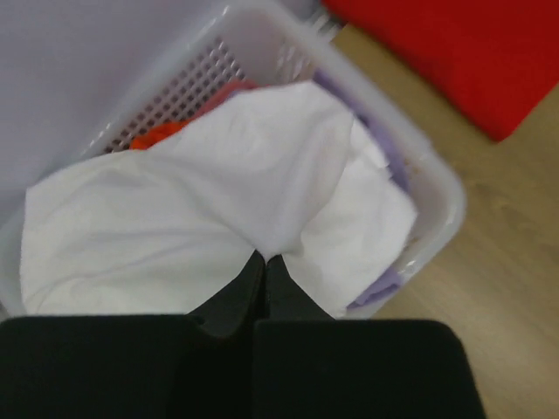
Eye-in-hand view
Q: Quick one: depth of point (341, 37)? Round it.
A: Approx. 39 cm
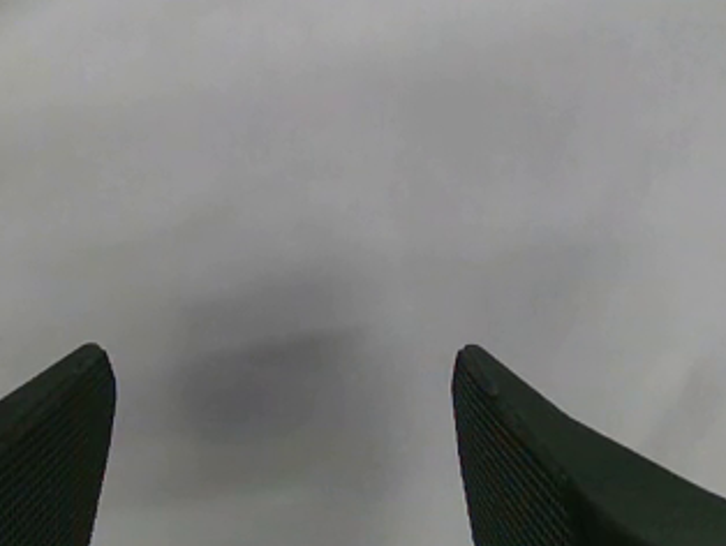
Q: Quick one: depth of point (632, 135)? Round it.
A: Approx. 18 cm
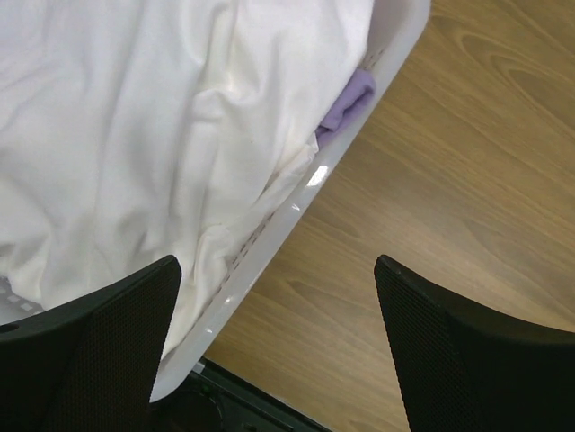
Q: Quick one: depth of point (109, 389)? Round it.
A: Approx. 9 cm
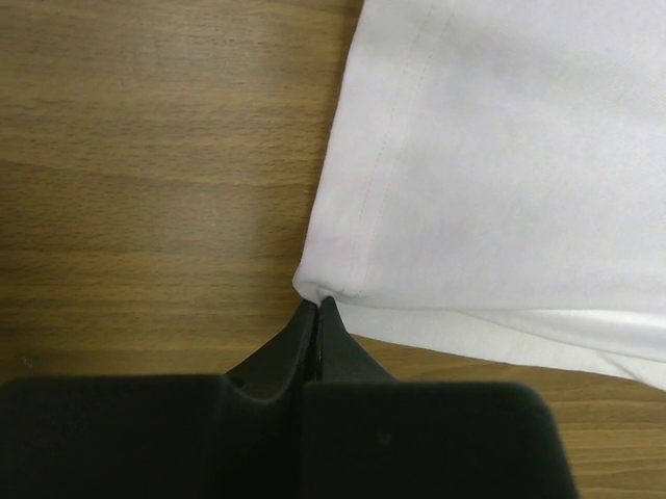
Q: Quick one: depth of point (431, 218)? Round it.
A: Approx. 14 cm
